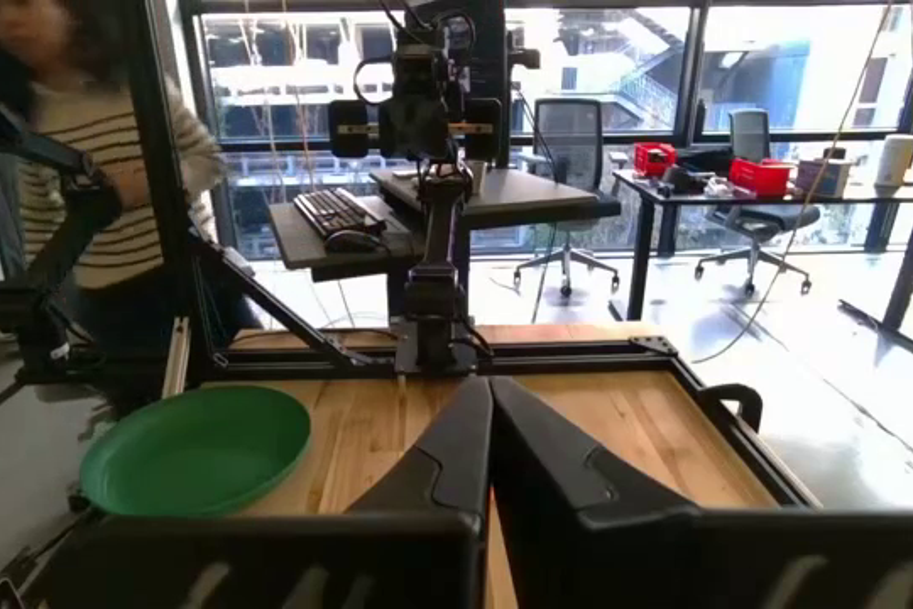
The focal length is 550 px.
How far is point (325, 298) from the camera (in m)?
3.048
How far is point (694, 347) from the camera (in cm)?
283.2
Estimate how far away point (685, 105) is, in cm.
344.4
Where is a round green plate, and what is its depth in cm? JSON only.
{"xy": [200, 454], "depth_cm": 68.2}
